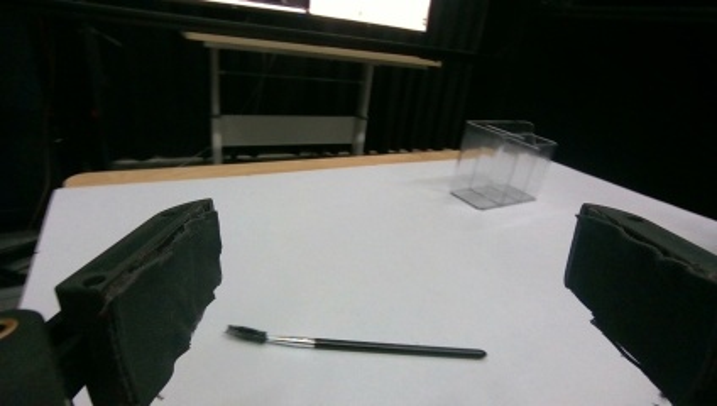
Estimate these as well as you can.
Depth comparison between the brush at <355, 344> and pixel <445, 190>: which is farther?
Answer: pixel <445, 190>
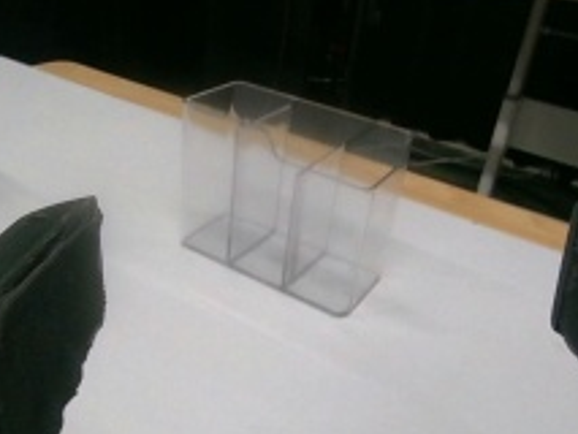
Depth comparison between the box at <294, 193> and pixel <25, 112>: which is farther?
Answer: pixel <25, 112>
